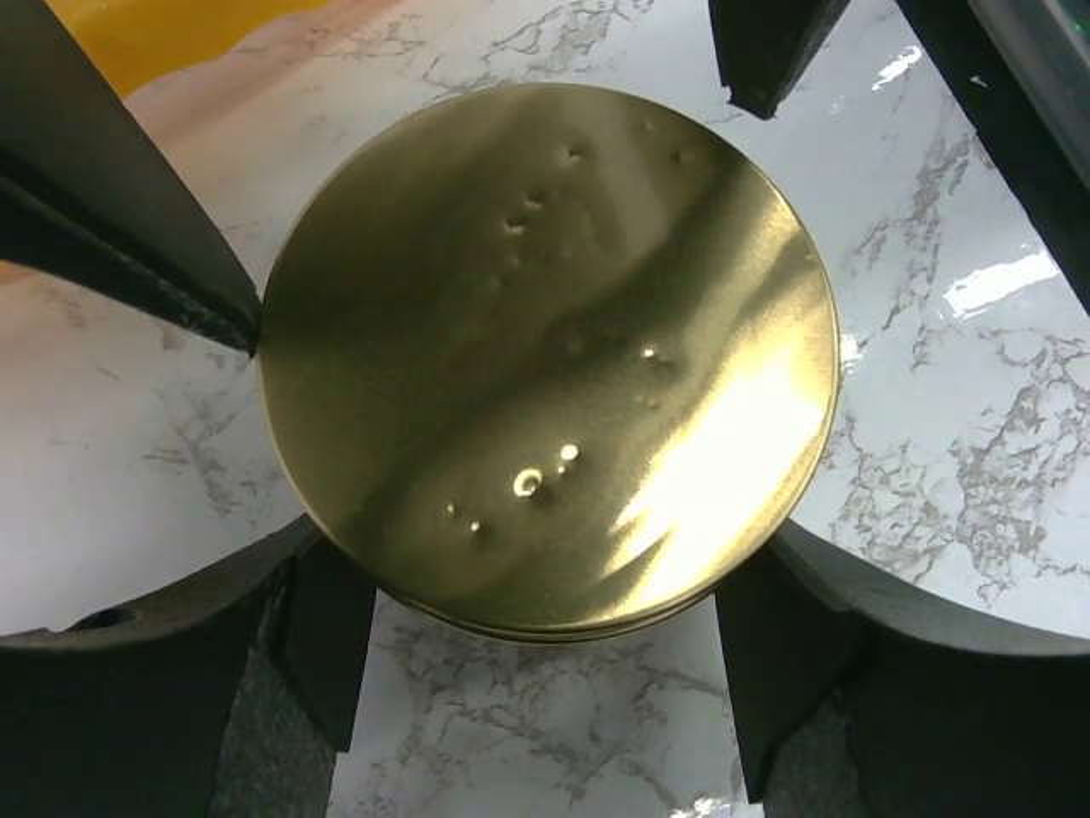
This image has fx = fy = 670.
gripper opening for the round gold lid located at <550, 370> (centimetres) = 8.1
